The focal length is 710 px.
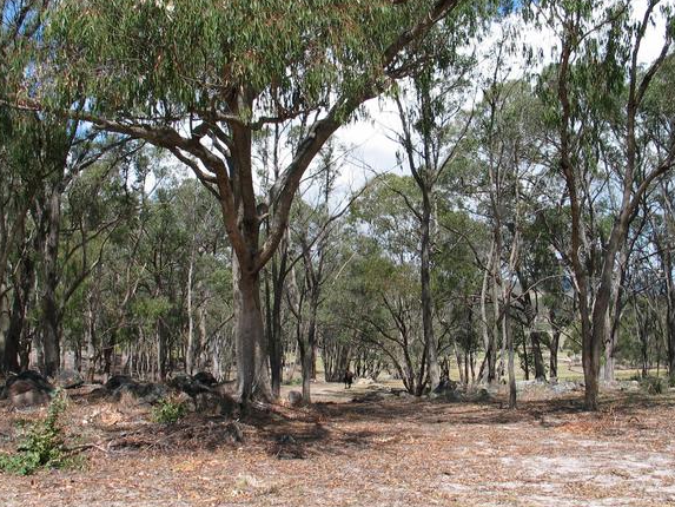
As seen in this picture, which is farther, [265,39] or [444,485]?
[265,39]

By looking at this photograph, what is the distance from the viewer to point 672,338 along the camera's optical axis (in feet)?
85.4

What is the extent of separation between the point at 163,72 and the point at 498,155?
37.2 ft

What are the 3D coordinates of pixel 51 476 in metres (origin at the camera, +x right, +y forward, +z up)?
(-2.73, 6.80, -2.13)

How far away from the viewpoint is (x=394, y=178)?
24785mm

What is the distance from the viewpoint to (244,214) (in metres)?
11.5

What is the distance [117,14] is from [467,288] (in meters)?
20.0

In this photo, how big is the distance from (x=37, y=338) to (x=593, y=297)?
2036 centimetres

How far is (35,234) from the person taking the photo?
21459 millimetres

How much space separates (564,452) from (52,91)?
777 centimetres

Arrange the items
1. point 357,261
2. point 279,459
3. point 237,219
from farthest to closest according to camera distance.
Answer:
point 357,261 → point 237,219 → point 279,459

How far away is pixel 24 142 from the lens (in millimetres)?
10226

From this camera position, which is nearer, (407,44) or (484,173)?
(407,44)

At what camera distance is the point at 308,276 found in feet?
63.7

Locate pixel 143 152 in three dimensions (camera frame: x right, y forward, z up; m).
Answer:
(-6.73, 24.63, 3.49)

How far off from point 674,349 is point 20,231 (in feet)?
72.3

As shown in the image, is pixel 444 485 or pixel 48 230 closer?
pixel 444 485

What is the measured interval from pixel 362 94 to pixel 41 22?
440cm

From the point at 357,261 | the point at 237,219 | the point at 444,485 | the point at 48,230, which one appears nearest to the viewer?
the point at 444,485

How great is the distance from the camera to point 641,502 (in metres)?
5.52

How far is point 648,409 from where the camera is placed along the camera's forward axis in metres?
12.8

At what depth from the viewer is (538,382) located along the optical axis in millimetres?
22553

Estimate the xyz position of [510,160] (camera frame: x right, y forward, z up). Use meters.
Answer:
(4.39, 17.88, 2.34)
